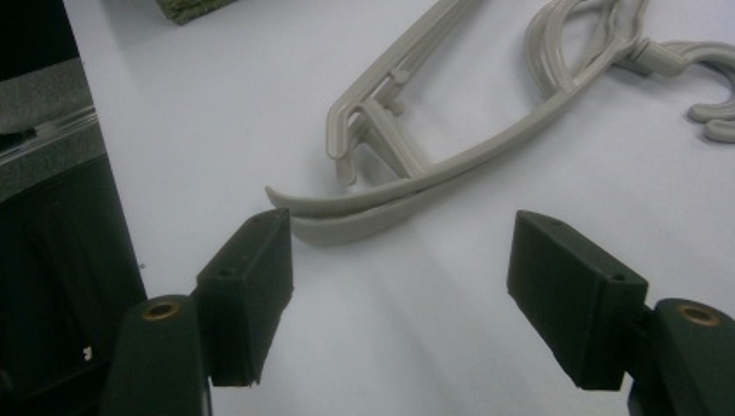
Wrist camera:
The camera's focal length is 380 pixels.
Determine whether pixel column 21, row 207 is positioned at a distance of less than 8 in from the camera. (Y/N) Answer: N
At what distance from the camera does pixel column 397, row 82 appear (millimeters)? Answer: 200
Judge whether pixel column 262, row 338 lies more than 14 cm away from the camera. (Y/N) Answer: N
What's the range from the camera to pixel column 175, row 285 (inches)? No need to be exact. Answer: 8
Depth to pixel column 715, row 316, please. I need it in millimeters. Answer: 64
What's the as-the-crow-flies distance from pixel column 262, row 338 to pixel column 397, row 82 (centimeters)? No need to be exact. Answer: 16
